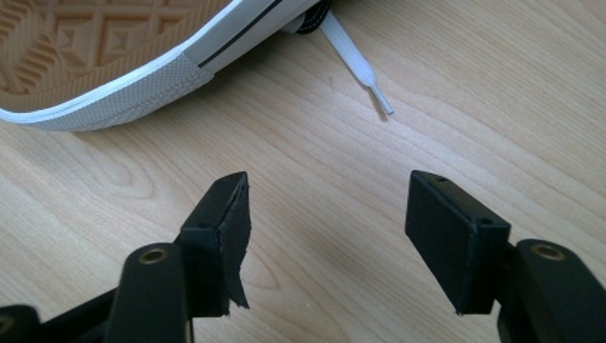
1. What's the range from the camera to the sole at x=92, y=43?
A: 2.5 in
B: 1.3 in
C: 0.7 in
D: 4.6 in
D
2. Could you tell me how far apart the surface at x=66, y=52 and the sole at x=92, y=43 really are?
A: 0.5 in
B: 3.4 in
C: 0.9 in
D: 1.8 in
A
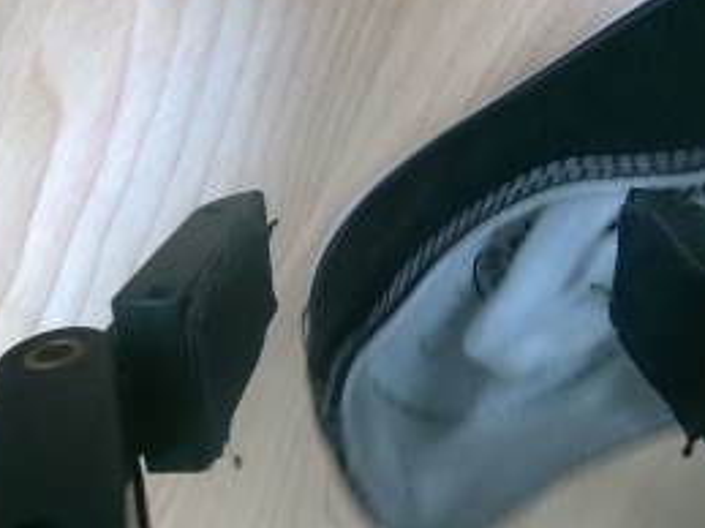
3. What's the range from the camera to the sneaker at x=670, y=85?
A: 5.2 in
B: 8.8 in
A
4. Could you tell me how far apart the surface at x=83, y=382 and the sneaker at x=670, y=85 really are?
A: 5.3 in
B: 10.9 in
A
